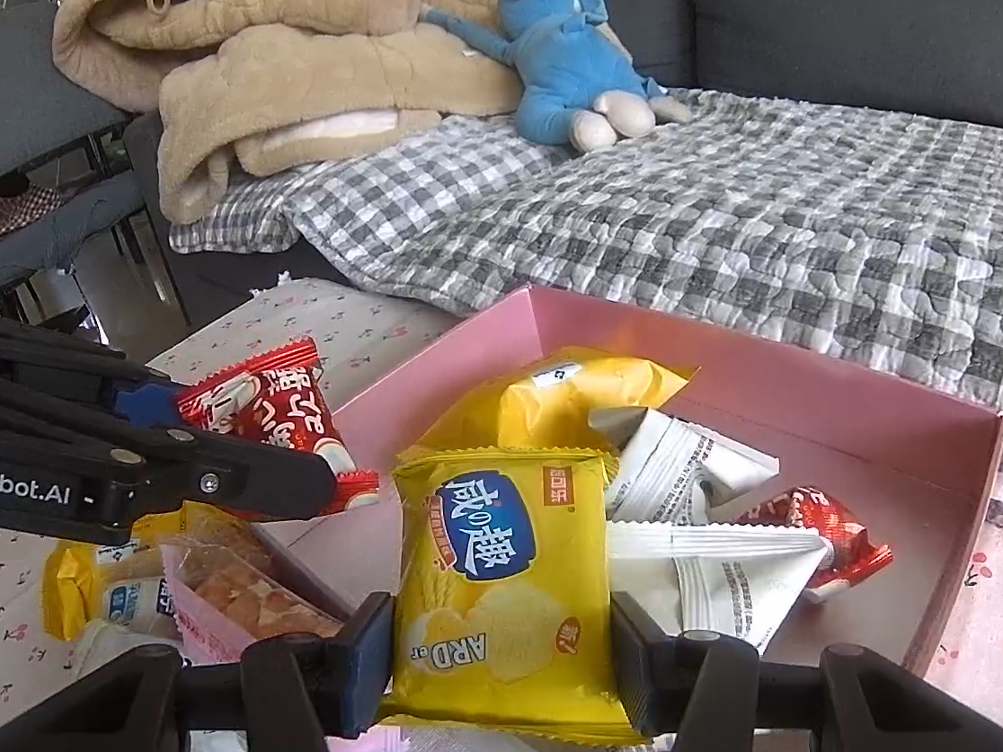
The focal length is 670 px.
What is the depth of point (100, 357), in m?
0.19
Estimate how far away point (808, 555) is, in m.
0.17
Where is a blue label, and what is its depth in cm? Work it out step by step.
Pixel: (486, 526)
Edge pixels: (447, 538), (527, 511)
Size in the image = sqrt((527 - 447)**2 + (538 - 511)**2) = 84 px
True size ~ 1.9 cm
Depth = focal length * true size / size in the image = 670 * 1.9 / 84 = 15.2 cm
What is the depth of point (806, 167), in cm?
43.6
